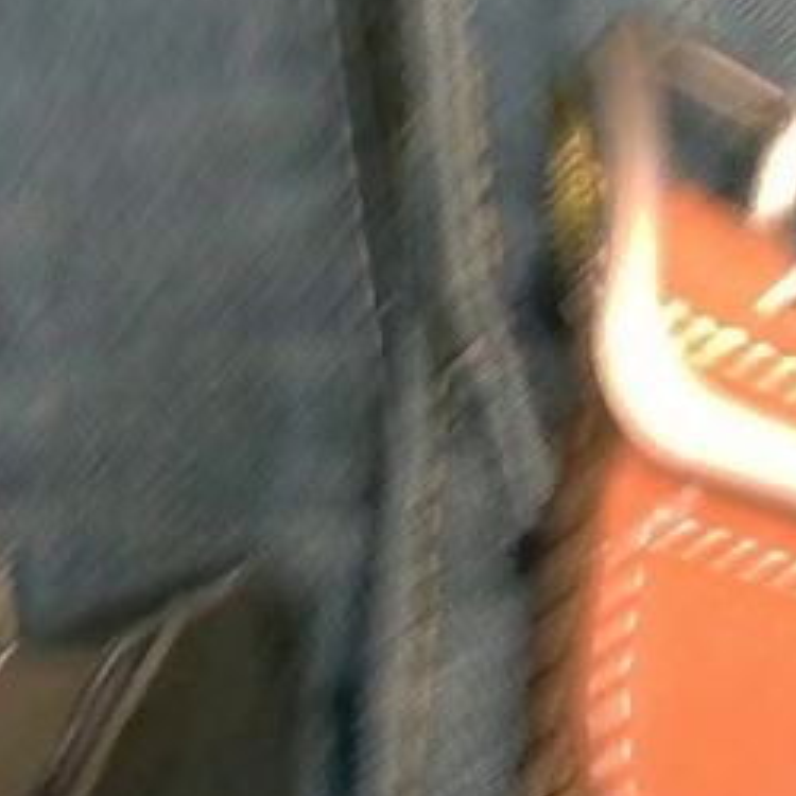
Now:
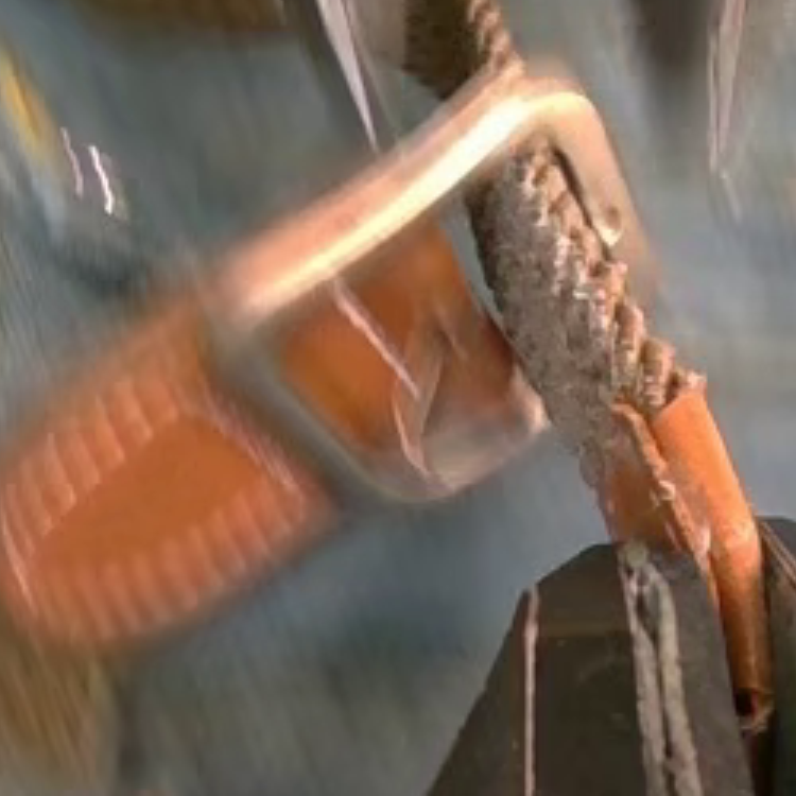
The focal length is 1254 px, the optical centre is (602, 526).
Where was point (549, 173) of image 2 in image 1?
moved
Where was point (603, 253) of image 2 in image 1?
moved
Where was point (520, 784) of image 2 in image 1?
on the gripper
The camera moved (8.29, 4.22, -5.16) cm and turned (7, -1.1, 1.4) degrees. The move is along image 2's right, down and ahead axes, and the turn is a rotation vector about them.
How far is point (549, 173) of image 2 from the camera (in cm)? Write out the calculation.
In image 1: it moved, so can't triangulate
Depth by eye ~ 10.8 cm
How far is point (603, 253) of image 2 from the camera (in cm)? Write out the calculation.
In image 1: it moved, so can't triangulate
Depth by eye ~ 10.5 cm
